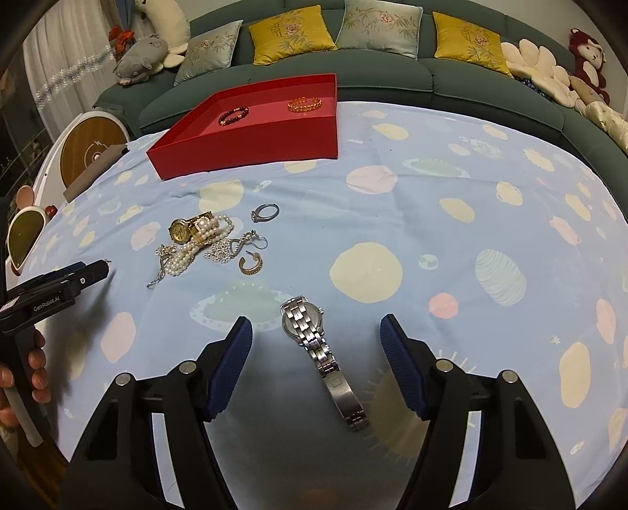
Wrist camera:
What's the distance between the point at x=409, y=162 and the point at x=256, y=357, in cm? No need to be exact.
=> The real-world distance between the point at x=409, y=162 and the point at x=256, y=357 is approximately 23 centimetres.
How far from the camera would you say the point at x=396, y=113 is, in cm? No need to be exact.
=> From where the picture was taken, the point at x=396, y=113 is about 31 centimetres away.
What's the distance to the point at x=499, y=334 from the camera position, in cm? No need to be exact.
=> The depth of the point at x=499, y=334 is 11 centimetres.
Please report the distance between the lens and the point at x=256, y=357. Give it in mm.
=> Relative to the camera, the point at x=256, y=357 sits at a depth of 129 millimetres.
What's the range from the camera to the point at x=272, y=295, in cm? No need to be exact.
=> The camera is separated from the point at x=272, y=295 by 15 centimetres.
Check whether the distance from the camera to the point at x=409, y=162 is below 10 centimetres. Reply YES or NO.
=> NO
